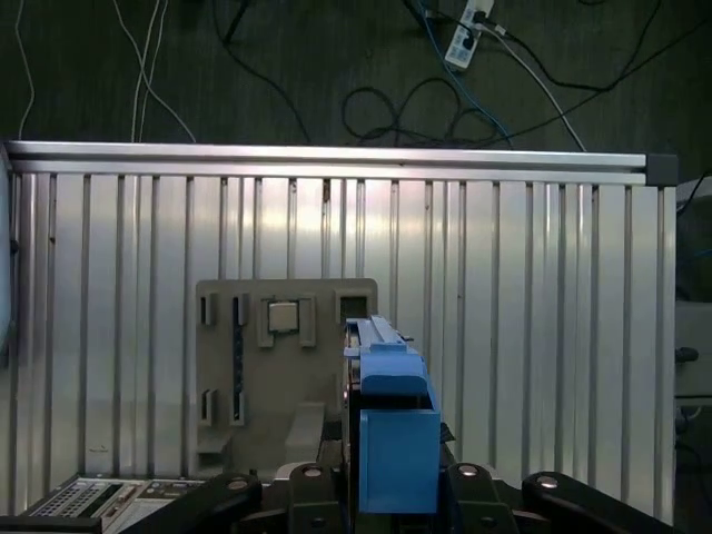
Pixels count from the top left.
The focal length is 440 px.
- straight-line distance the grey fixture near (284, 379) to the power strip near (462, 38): 49.7 inches
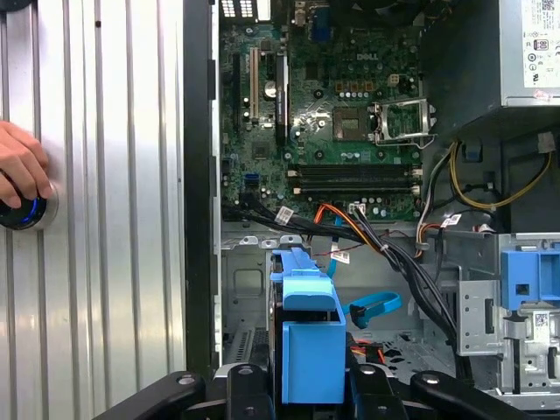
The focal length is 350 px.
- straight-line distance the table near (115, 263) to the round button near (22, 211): 4.7 inches
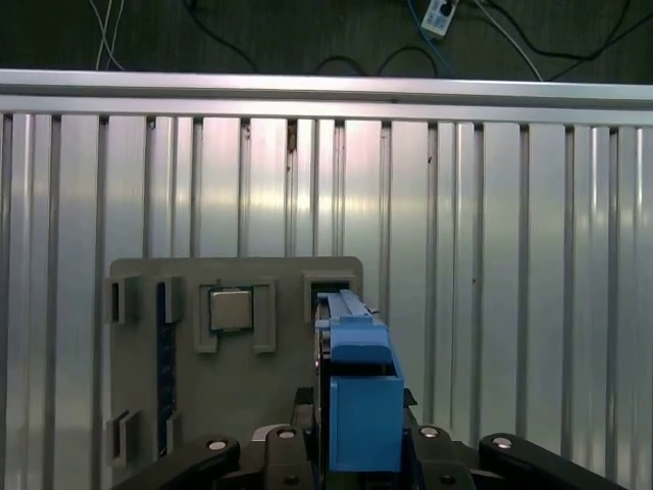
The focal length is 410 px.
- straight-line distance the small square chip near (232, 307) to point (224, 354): 1.6 inches
